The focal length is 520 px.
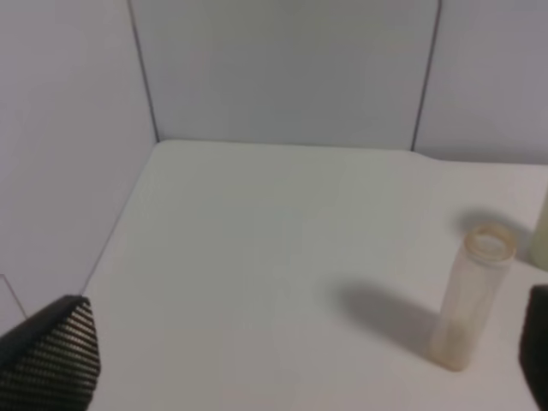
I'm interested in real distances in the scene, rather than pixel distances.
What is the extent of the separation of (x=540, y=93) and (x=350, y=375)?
1.577ft

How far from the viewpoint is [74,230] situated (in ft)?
1.871

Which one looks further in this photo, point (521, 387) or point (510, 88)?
point (510, 88)

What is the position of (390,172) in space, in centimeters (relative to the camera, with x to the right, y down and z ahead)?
(16.9, -4.3, 74.8)

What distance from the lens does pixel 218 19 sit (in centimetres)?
70.5

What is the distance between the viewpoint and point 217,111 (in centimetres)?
79.2

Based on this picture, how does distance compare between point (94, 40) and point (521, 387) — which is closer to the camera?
point (521, 387)

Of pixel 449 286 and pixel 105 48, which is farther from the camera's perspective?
pixel 105 48

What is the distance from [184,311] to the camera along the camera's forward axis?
0.544 m

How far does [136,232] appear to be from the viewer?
2.131 feet

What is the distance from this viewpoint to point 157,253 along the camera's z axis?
0.618m

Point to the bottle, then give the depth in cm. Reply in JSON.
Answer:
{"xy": [469, 299], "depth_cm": 42.6}

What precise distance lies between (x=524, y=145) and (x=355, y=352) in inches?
17.55

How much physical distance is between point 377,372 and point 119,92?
45.8 centimetres

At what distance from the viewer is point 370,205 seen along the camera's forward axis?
683 mm

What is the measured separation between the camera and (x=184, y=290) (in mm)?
567

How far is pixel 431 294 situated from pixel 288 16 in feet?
1.304

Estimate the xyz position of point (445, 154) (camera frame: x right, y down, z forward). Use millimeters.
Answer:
(258, -72, 782)
